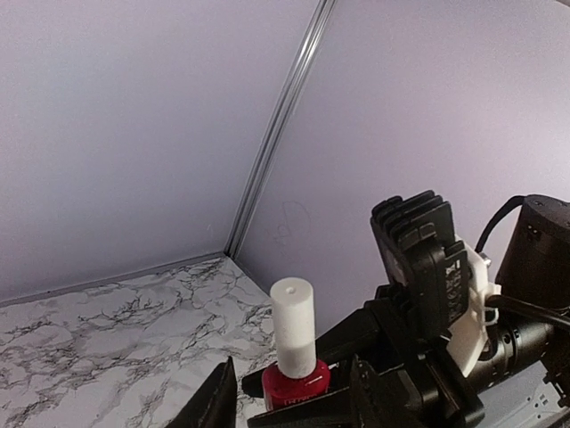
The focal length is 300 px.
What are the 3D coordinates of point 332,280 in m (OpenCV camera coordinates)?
(0.102, 0.147, 0.718)

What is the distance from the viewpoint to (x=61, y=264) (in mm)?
508

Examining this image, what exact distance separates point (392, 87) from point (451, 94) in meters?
0.131

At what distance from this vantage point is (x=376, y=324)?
150 mm

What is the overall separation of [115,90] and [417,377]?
0.566 metres

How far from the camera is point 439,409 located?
109mm

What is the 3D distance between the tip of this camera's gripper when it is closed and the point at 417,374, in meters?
0.064

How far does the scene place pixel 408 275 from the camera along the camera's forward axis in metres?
0.092

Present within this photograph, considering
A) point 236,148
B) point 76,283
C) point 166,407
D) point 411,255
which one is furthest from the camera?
point 236,148

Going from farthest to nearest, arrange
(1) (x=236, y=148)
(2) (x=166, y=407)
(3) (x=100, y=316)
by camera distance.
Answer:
(1) (x=236, y=148), (3) (x=100, y=316), (2) (x=166, y=407)

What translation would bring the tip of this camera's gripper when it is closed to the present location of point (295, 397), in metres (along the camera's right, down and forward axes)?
(0.001, 0.026, 0.025)

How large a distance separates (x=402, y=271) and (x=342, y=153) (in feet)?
1.975

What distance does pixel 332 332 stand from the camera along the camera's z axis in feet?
0.501

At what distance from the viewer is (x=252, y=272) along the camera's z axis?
889 millimetres

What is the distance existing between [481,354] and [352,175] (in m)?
0.557

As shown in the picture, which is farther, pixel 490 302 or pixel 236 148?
pixel 236 148

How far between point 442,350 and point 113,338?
569 millimetres

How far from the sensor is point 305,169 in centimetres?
73.9

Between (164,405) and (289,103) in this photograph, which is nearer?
(164,405)

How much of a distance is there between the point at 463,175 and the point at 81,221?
2.491 feet

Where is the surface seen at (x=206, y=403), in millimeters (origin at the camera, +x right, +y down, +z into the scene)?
(-23, 49, 68)

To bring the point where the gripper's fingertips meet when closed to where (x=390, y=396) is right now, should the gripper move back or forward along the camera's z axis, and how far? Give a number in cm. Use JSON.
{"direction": "back", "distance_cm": 2.5}

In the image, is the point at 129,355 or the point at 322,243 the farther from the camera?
the point at 322,243

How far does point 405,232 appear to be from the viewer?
0.089 metres

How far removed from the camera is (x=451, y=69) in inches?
19.38

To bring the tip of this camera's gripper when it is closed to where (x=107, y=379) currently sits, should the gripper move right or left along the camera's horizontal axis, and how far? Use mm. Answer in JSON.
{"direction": "left", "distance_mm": 317}

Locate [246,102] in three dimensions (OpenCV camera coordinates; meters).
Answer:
(-0.104, -0.276, 0.665)
